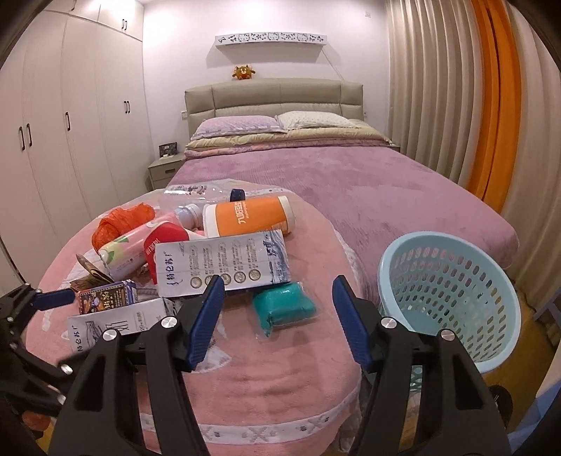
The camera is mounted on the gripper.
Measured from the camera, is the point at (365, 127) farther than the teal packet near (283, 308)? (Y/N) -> Y
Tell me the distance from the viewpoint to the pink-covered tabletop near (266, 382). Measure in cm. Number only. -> 14.7
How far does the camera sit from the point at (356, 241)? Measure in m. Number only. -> 0.586
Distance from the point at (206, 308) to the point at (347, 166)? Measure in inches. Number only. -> 47.6
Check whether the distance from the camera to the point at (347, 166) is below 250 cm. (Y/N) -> Y
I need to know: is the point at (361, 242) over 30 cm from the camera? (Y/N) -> Y
